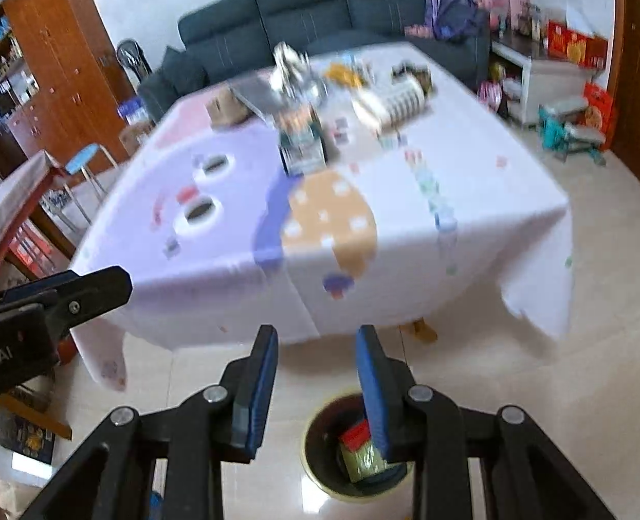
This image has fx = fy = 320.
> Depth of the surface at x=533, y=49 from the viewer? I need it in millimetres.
1174 mm.
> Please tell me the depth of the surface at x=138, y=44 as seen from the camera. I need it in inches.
Looks like 68.9 in.
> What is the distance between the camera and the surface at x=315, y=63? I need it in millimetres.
Close to 663 mm.
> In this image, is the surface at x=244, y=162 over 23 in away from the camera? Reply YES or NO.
NO.
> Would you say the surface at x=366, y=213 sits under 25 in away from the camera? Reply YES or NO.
YES.
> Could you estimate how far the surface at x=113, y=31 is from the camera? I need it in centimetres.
It's about 160.3 cm away.
